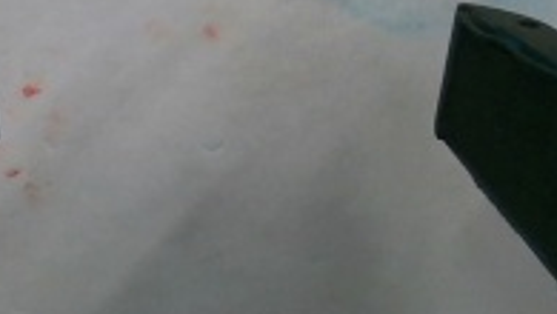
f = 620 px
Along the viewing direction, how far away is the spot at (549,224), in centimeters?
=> 8.9
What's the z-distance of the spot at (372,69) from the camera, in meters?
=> 0.138
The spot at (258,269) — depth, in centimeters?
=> 12.3
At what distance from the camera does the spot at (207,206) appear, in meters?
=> 0.129
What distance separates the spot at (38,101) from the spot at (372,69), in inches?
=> 3.0
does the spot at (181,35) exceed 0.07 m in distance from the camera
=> Yes
